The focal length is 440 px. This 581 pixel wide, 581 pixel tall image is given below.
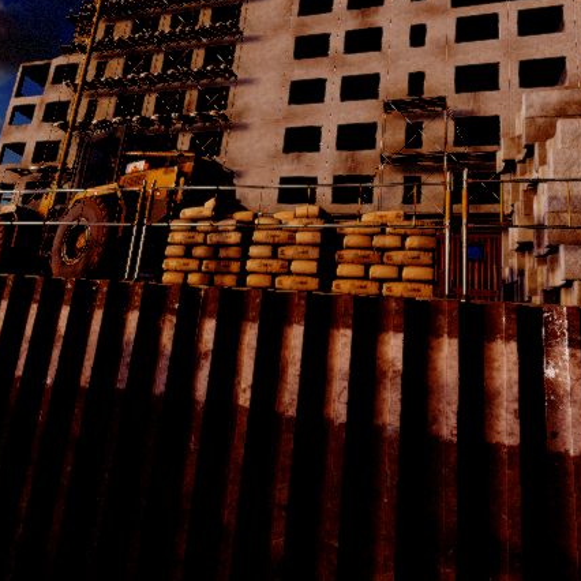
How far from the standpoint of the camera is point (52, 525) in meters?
5.07

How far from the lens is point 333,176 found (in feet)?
99.7

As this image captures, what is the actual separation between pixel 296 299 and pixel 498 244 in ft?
56.0

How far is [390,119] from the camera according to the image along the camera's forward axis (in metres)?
29.7

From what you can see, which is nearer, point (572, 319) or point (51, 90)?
point (572, 319)

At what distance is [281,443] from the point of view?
4.48m

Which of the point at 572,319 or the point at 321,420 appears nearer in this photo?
the point at 572,319

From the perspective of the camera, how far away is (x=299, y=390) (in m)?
4.51

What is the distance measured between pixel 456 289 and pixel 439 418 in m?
16.3

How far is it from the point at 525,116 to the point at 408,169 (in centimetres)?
2451

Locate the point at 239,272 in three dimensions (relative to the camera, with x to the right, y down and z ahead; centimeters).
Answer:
(-72, -27, 617)

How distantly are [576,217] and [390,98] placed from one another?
94.1 feet

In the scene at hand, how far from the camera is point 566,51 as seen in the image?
88.6 feet

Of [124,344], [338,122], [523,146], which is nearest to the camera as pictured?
[124,344]

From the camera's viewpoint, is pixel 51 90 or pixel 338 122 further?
pixel 51 90

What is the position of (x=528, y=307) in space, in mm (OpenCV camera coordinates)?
(2228, 150, 4109)

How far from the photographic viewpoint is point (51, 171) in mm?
36770

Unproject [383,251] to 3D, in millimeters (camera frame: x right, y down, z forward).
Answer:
(1224, -520, 5688)

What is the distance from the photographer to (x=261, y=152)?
3220 centimetres

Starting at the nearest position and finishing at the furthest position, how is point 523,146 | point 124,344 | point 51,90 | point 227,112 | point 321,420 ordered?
point 321,420
point 124,344
point 523,146
point 227,112
point 51,90

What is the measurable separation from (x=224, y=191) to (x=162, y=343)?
5.18 meters

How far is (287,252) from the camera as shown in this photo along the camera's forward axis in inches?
229

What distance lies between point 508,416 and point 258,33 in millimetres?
37719
